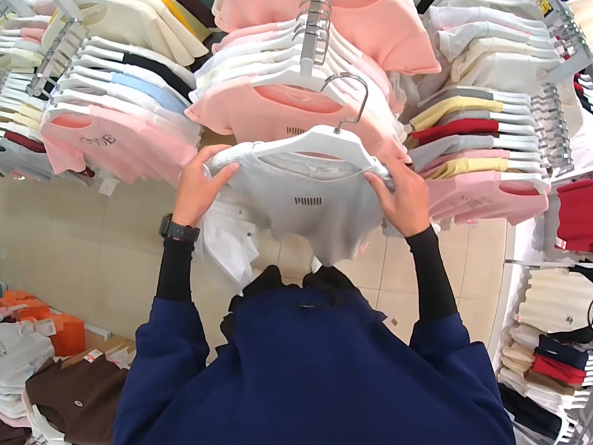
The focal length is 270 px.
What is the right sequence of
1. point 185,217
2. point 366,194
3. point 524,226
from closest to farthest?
1. point 185,217
2. point 366,194
3. point 524,226

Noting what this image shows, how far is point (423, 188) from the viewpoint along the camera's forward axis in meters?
0.36

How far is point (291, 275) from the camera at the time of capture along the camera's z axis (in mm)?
1550

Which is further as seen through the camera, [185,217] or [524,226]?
[524,226]

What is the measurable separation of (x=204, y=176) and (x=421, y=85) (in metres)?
0.69

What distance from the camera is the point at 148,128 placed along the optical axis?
1.729ft

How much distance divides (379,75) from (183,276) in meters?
0.56

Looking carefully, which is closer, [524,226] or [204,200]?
[204,200]

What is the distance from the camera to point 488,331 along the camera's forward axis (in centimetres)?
152.7

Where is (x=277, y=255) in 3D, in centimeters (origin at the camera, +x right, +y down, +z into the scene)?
(-10.4, 18.1, 150.8)

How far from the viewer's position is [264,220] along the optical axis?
0.77 metres

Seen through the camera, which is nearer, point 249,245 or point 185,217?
point 185,217

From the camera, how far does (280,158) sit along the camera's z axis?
0.43 m

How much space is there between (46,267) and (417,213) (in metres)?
2.34

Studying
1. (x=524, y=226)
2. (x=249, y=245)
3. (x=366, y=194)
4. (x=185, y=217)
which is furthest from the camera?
(x=524, y=226)

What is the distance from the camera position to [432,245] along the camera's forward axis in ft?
1.24

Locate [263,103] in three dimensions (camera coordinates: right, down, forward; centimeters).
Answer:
(-6.7, -24.8, 52.5)

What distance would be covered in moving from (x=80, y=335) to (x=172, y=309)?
1785 mm

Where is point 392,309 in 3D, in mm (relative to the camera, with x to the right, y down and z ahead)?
(587, 522, 1526)

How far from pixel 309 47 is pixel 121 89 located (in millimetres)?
460

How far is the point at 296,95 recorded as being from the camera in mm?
500

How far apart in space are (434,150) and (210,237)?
1.692 feet

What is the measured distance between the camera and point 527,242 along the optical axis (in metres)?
1.45
